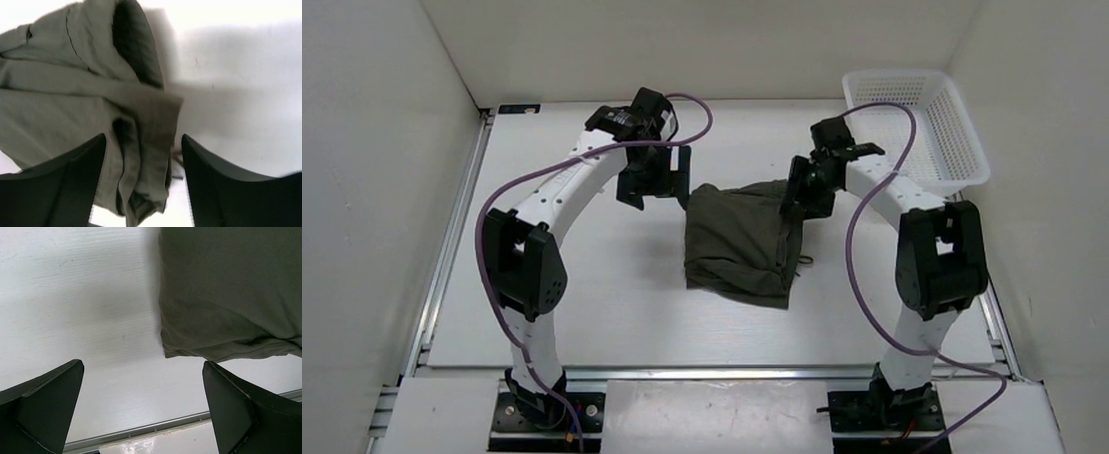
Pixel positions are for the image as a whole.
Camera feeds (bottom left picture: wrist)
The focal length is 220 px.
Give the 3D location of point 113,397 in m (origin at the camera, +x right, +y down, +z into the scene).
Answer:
(-0.061, 0.094, 0.357)

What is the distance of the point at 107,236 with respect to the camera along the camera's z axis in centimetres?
22.7

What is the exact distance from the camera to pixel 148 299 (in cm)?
27.4

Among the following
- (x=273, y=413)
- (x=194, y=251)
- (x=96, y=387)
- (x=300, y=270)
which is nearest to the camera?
(x=273, y=413)

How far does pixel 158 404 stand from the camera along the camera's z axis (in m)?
0.39

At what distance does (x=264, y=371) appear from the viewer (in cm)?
39.1

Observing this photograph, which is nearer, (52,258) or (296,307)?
(52,258)

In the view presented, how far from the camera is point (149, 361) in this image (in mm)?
329

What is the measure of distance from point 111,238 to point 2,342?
0.612ft

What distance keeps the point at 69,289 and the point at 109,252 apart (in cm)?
6.2

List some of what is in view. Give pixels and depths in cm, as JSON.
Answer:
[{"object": "metal rail", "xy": [159, 425], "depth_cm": 42.0}]

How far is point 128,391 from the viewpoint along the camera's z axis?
355mm

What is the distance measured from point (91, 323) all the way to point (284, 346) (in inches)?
10.67

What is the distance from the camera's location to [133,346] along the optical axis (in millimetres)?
310

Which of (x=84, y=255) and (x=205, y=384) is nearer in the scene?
(x=205, y=384)

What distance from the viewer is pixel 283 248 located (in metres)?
0.24

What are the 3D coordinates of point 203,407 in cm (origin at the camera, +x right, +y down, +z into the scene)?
(10.0, 12.7, 41.6)

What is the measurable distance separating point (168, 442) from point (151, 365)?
207 millimetres
